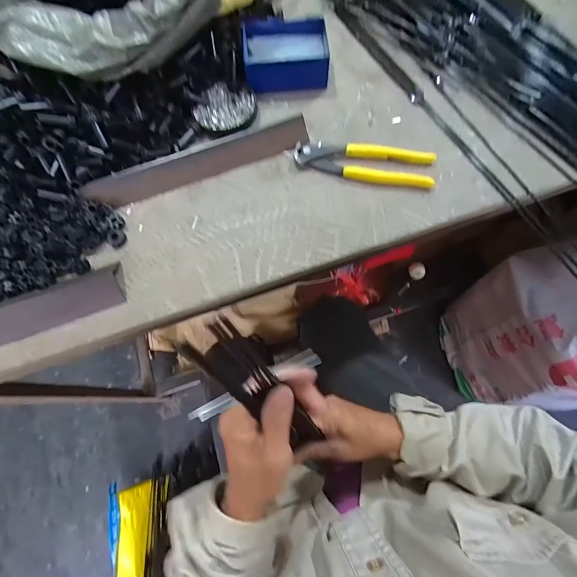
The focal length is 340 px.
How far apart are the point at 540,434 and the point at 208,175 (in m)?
0.448

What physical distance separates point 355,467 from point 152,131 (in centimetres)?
48.6

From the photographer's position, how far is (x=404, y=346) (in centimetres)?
113.6

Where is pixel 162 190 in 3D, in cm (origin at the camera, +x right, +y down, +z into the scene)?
(-15.5, -12.0, 41.1)

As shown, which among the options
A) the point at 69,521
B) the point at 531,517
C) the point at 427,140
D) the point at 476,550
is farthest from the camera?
the point at 69,521

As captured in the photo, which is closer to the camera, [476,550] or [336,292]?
[476,550]

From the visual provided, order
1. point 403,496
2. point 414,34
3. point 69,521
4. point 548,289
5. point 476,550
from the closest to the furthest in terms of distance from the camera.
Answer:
point 476,550, point 403,496, point 414,34, point 548,289, point 69,521

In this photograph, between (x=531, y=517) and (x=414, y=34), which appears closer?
(x=531, y=517)

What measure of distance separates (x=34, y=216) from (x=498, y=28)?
0.646 m

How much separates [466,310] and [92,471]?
1238 millimetres

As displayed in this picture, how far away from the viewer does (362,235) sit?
0.379m

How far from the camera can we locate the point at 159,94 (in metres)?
0.407

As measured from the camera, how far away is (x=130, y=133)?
1.373 ft

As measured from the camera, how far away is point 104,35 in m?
0.359

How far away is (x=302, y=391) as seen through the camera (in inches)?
10.32

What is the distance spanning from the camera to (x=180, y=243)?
0.386 metres

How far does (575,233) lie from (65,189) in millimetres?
906

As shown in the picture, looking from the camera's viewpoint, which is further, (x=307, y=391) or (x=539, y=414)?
(x=539, y=414)

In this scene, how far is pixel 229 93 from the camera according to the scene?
1.479ft

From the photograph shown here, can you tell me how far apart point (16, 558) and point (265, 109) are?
1428mm

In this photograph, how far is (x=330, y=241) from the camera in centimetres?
37.8

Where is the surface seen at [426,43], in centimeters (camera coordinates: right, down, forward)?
(19.7, -34.9, 47.6)

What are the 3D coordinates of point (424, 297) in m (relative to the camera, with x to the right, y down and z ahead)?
(0.437, 0.030, 1.089)
